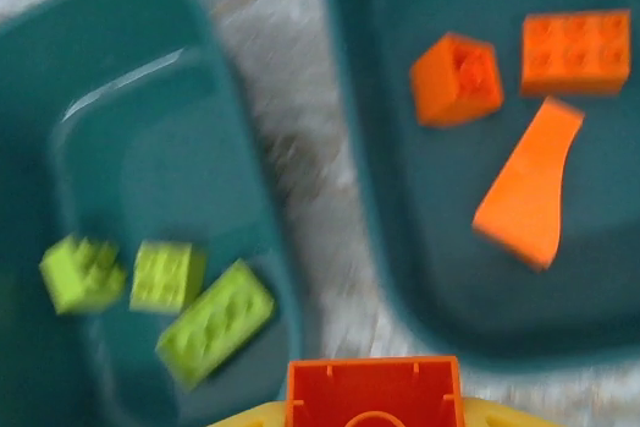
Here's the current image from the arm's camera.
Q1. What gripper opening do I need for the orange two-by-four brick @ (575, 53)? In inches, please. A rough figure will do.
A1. 2in.

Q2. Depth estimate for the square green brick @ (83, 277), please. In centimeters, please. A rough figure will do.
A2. 26cm.

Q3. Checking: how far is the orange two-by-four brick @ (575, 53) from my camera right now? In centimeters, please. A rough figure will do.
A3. 23cm.

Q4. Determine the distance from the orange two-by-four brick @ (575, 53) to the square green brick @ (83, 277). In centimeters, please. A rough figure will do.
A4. 28cm.

